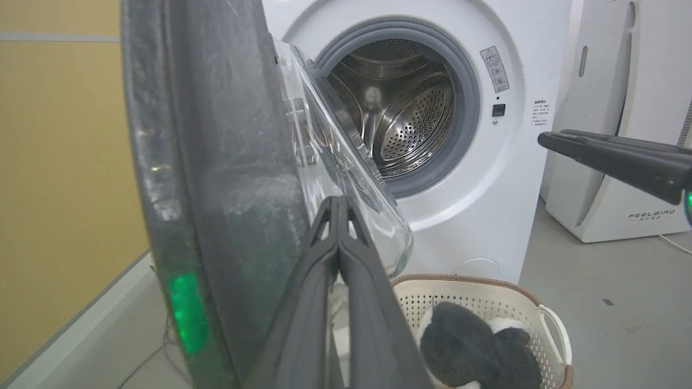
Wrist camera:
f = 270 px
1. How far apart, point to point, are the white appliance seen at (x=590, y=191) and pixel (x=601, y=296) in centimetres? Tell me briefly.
About 29.6cm.
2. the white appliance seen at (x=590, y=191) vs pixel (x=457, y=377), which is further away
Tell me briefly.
The white appliance seen at (x=590, y=191) sits farther back.
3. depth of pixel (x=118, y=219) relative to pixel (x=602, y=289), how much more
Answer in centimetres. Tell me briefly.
Roughly 17.4cm.
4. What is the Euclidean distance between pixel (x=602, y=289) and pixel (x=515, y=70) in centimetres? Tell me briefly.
Approximately 63.1cm.
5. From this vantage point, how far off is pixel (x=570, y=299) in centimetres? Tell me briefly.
Somewhere near 66.9cm.
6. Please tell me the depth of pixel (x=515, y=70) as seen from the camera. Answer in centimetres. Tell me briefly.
I'd estimate 46.2cm.
